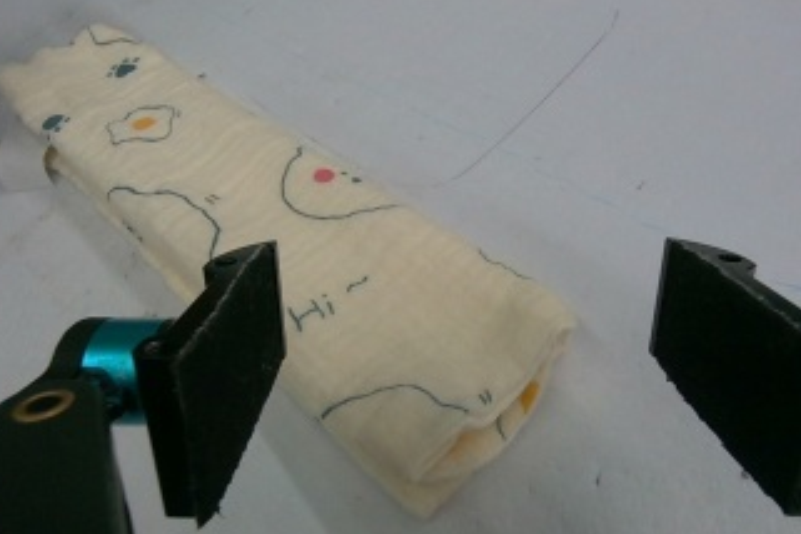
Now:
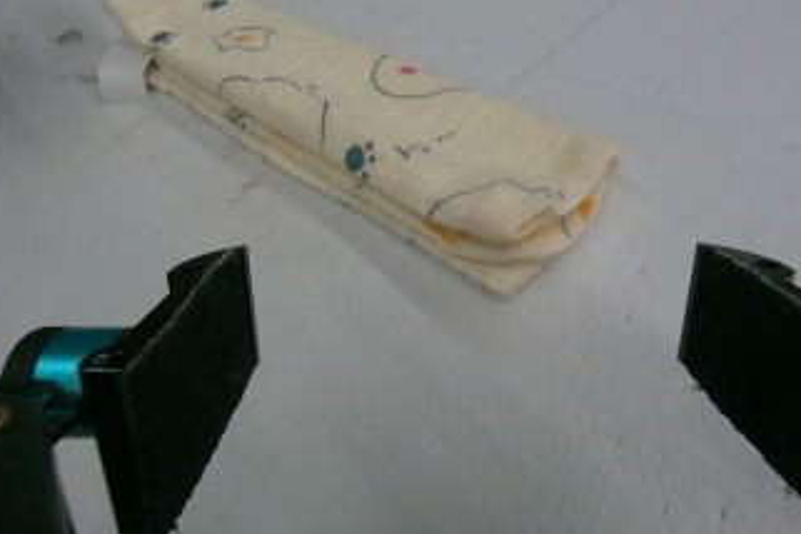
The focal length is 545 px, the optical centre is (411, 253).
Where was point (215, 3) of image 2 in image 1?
[123, 69]
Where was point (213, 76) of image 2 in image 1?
[101, 182]
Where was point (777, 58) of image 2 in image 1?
[788, 146]
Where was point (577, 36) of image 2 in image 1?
[541, 106]
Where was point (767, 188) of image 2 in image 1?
hidden
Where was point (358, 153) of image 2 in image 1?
hidden
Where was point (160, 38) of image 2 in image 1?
[52, 124]
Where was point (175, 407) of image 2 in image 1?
on the gripper
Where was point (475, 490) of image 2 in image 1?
out of view
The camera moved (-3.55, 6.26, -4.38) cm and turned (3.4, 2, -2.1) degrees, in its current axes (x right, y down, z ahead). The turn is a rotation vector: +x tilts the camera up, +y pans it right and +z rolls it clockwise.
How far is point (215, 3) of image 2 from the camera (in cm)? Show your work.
Same point in image 1: (123, 69)
Lens distortion: small
Corrected for the turn = (123, 69) rotated by (-3.4, -2, 2.1) degrees = (110, 91)
Shift in x = 110 - 215 = -105 px
Pixels from centre = 110 - 411 = -301 px
Depth = (focal length × move right - pixels from centre × move ahead) / shift = (545 × (-3.55) - (-301) × (-4.38)) / (-105) = (-1934.75 - 1318.38) / (-105) = -3253.13 / (-105) = 31.0 cm
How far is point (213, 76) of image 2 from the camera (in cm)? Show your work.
Same point in image 1: (101, 182)
Lens distortion: small
Corrected for the turn = (101, 182) rotated by (-3.4, -2, 2.1) degrees = (80, 202)
Shift in x = 80 - 213 = -133 px
Pixels from centre = 80 - 411 = -331 px
Depth = (focal length × move right - pixels from centre × move ahead) / shift = (545 × (-3.55) - (-331) × (-4.38)) / (-133) = (-1934.75 - 1449.78) / (-133) = -3384.53 / (-133) = 25.4 cm
